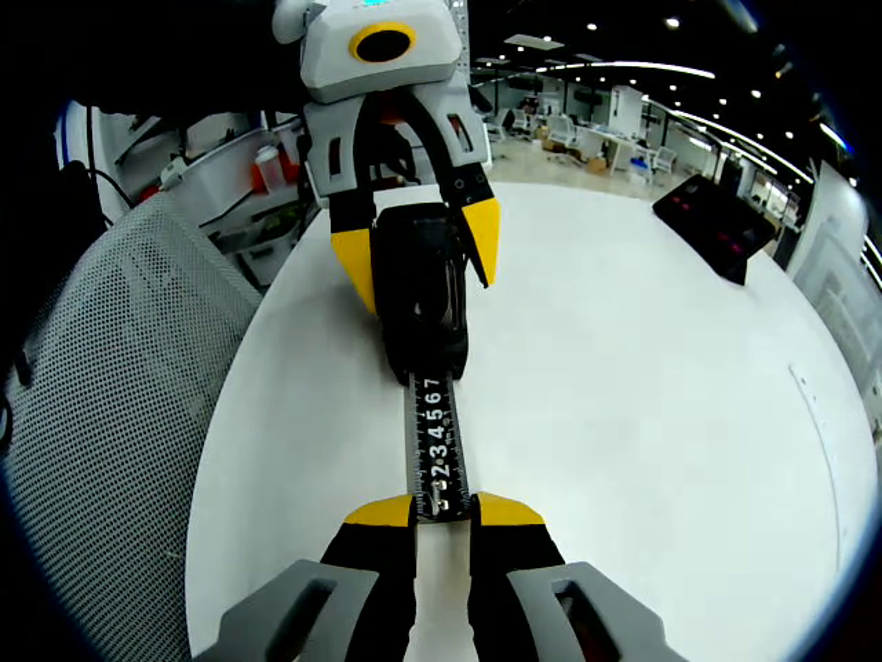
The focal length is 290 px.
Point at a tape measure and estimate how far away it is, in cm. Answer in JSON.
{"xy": [438, 483], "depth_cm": 12.1}
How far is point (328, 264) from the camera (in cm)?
27.6
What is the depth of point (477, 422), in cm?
15.5
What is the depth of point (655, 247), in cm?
29.2
